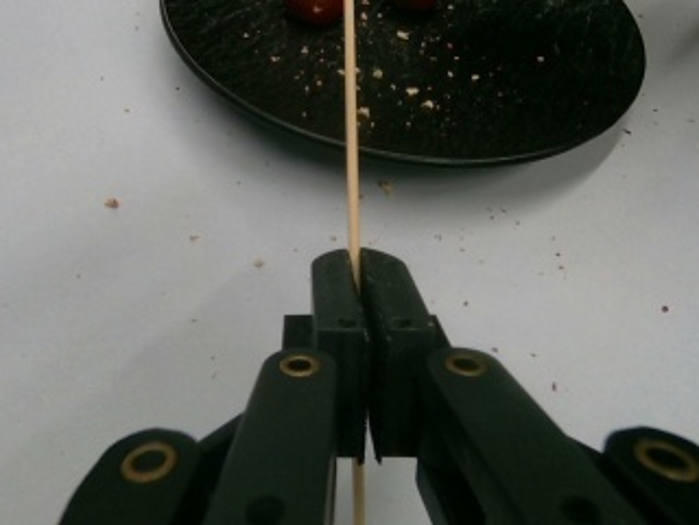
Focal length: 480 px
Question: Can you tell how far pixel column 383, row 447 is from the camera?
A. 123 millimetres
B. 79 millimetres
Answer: B. 79 millimetres

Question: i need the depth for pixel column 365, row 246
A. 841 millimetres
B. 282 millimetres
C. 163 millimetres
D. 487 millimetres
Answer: C. 163 millimetres

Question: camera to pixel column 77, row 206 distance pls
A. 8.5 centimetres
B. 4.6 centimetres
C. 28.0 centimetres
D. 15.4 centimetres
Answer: D. 15.4 centimetres

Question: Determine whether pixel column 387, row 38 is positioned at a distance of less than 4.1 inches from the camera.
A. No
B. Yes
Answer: A. No

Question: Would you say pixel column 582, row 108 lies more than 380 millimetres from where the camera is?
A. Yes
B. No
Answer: B. No

